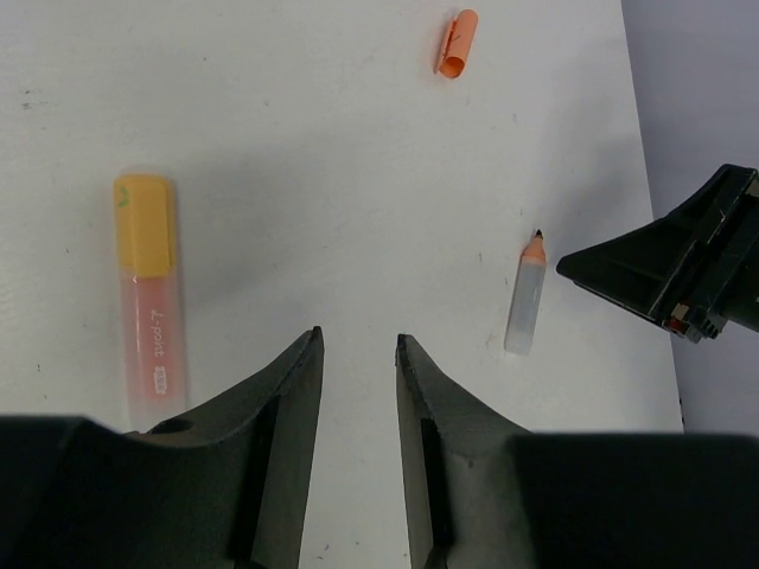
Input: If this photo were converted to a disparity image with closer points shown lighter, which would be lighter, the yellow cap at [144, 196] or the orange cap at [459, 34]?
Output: the yellow cap
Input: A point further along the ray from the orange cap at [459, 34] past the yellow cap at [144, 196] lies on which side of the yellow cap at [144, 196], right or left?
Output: left
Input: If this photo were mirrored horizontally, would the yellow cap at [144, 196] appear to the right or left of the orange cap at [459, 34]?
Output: right
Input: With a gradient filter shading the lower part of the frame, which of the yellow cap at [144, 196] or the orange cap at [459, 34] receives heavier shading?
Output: the yellow cap
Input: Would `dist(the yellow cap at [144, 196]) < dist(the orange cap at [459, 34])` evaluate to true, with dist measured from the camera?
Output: yes
